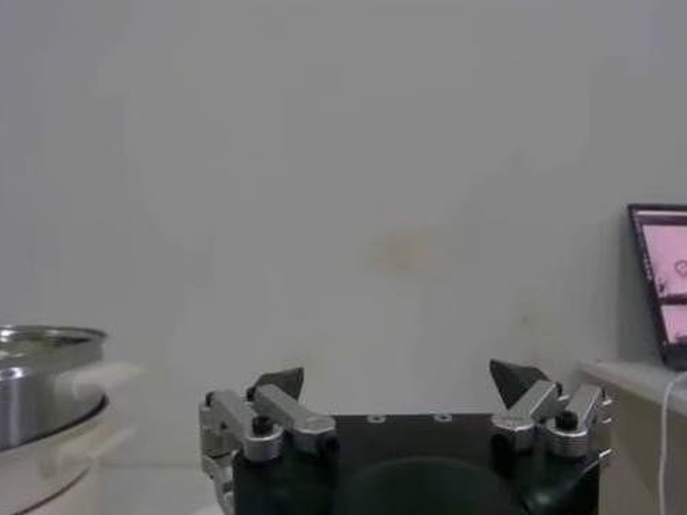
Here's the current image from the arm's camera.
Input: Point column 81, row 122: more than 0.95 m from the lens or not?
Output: Nope.
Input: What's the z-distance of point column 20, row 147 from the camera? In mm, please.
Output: 732 mm.
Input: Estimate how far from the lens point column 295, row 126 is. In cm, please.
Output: 71.9 cm.
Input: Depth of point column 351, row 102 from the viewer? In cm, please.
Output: 71.9 cm.
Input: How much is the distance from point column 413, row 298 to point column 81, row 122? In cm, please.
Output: 57.4 cm.
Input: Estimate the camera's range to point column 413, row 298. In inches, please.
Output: 28.0 in.
